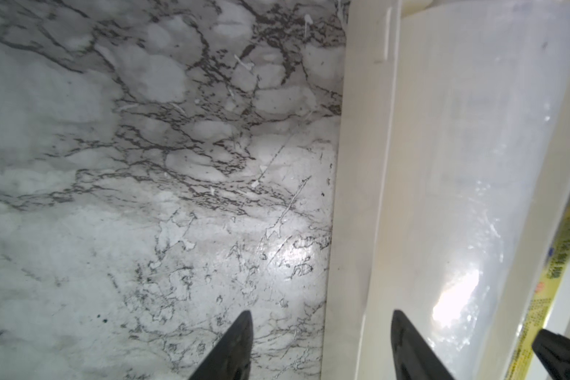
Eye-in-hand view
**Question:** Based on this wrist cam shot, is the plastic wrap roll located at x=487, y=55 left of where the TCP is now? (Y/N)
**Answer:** N

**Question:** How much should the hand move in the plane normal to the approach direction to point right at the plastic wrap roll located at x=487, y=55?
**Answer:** 6.6 centimetres to the right, 8.7 centimetres up

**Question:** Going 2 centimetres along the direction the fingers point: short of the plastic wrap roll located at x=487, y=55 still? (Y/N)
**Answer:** Y

